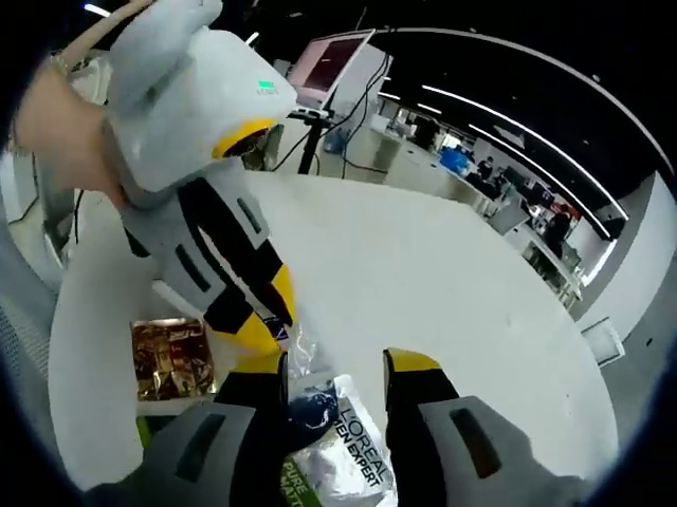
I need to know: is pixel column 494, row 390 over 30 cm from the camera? no
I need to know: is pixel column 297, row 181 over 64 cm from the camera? no
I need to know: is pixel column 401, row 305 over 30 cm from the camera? no
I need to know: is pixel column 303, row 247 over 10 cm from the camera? yes
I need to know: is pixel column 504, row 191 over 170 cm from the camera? yes
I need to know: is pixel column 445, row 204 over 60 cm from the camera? yes
